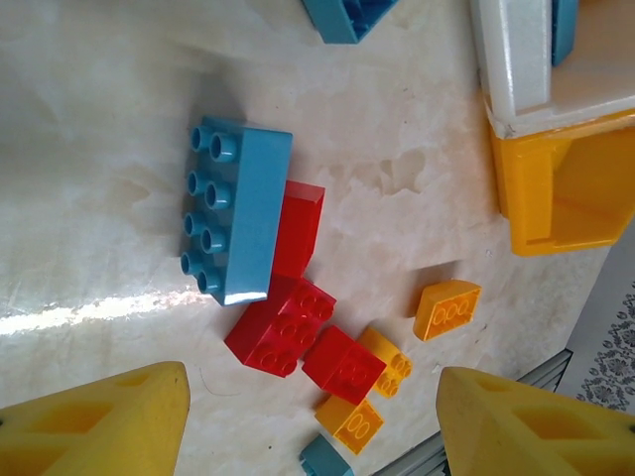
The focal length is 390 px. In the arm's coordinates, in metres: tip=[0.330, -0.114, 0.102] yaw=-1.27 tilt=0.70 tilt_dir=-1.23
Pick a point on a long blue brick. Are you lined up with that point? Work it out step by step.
Long blue brick: pixel (239, 223)
Spot straight below the gripper: (197, 278)
Gap right in the picture ≈ 0.014 m
Gap up in the picture ≈ 0.021 m
Picture right, in the arm's axes = (cos(yaw), sin(yaw)) = (cos(-1.27), sin(-1.27)) = (0.296, -0.955)
Picture up, in the arm's axes = (-sin(yaw), cos(yaw)) = (0.955, 0.296)
Move = gap right * picture right + gap up * picture up = 0.014 * (0.296, -0.955) + 0.021 * (0.955, 0.296) = (0.024, -0.007) m
Goal = tip + move = (0.330, -0.114) + (0.024, -0.007) = (0.354, -0.121) m
Distance to move = sqrt(0.024^2 + (-0.007)^2) = 0.025 m
Lined up (within 0.02 m)? 0.025 >= 0.02, so no
